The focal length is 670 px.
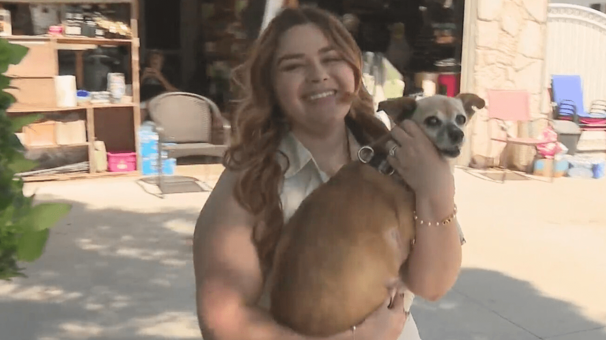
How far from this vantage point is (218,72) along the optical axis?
36.8ft

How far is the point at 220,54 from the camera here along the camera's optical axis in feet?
36.6

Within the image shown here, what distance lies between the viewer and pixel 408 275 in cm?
175

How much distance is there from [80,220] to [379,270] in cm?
503

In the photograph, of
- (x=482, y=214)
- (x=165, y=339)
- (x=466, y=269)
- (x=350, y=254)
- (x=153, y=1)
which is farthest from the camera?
(x=153, y=1)

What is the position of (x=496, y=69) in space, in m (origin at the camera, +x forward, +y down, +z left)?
(8.81, -1.32, -2.55)

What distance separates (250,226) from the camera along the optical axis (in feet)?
5.49

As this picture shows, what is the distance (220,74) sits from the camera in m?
11.2

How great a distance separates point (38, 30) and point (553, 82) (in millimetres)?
7007

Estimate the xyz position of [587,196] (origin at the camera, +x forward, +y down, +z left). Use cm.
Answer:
(757, 30, -325)

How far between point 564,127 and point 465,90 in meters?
1.51

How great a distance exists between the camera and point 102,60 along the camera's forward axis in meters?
8.24

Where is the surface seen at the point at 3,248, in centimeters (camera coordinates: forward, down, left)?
(128, 15, 56)

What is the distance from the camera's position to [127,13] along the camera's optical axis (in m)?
8.03

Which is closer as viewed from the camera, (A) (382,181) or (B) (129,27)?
(A) (382,181)

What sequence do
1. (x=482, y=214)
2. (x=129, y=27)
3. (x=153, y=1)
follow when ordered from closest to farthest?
(x=482, y=214)
(x=129, y=27)
(x=153, y=1)

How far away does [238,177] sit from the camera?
1704 mm

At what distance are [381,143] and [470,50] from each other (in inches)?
292

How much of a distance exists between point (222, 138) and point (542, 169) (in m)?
4.12

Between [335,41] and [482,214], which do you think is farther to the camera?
[482,214]

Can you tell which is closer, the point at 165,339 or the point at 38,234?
the point at 38,234

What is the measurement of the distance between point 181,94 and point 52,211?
6.89 m

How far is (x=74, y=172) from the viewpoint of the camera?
7831mm
